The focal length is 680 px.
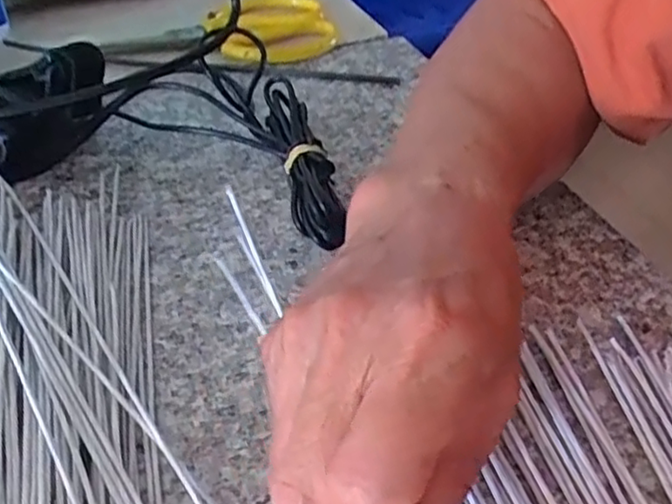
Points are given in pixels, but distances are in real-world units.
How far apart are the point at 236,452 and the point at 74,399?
6.3 cm

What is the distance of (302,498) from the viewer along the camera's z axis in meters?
0.169

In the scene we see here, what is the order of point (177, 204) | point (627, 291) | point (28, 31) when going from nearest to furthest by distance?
point (627, 291), point (177, 204), point (28, 31)

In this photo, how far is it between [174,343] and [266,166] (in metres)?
0.135

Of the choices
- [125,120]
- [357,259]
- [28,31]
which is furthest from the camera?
[28,31]

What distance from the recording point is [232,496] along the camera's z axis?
0.244 meters

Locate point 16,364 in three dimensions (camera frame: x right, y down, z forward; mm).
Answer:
(-117, 41, 248)

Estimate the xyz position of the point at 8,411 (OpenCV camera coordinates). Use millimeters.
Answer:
(-116, 56, 238)

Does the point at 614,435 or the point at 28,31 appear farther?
the point at 28,31

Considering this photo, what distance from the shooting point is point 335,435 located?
171mm

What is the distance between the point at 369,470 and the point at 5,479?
0.134 m

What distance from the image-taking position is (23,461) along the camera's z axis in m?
0.226

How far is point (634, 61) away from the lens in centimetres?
30.8

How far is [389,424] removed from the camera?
16.1cm

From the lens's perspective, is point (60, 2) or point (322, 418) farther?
point (60, 2)

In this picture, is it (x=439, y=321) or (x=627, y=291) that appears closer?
(x=439, y=321)

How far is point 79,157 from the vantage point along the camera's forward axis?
1.279 feet

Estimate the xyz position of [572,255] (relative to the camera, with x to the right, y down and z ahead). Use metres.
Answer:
(0.119, 0.002, 0.341)

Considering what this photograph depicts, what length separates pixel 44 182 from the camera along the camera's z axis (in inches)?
14.73

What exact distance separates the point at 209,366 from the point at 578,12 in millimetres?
230

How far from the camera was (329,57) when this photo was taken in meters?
0.487

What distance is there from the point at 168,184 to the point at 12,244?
100 millimetres

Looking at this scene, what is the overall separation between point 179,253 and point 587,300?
0.654 ft
